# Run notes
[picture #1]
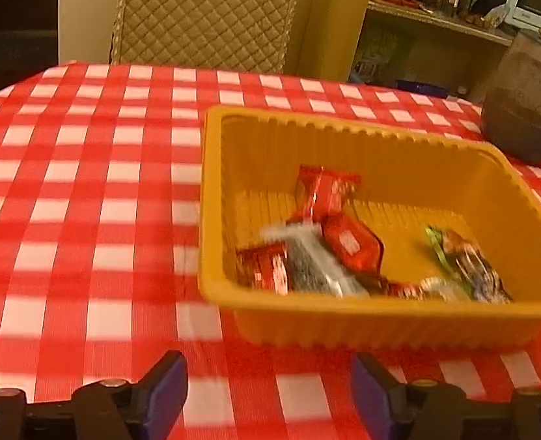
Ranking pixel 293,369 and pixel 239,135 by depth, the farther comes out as pixel 239,135.
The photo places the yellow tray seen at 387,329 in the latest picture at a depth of 27.5 cm.
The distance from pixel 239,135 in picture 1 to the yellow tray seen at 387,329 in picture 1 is 19.6 cm.
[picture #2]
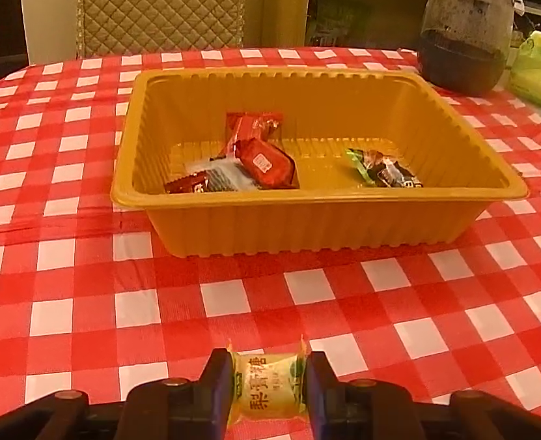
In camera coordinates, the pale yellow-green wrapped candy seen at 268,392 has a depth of 12.4 cm.
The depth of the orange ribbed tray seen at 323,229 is 31.3 cm.
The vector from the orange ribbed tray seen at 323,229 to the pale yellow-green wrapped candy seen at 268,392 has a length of 19.6 cm.
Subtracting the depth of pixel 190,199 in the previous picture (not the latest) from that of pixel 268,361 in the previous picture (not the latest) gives -10.6 cm.
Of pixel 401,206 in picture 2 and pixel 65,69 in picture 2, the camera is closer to pixel 401,206 in picture 2.
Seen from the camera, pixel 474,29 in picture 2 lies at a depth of 54.6 cm.
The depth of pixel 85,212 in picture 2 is 34.8 cm.
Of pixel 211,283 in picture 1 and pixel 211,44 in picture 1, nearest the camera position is pixel 211,283 in picture 1.
